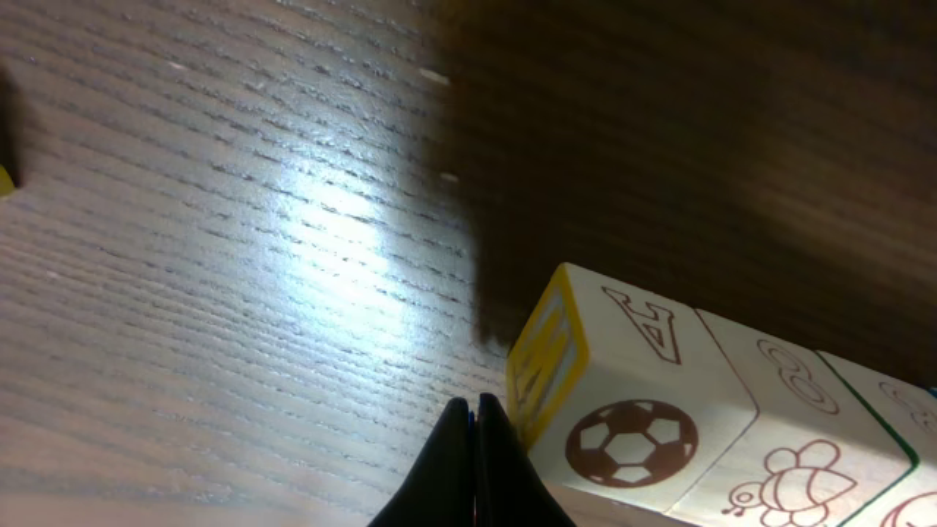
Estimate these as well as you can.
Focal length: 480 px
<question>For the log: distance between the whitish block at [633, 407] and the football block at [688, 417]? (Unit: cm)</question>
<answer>0.9 centimetres</answer>
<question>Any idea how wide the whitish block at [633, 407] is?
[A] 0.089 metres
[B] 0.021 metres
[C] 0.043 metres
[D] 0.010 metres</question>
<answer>C</answer>
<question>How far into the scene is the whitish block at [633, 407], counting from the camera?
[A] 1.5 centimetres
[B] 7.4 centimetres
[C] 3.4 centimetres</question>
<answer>B</answer>
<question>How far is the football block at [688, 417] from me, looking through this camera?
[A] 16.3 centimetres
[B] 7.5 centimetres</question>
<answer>B</answer>
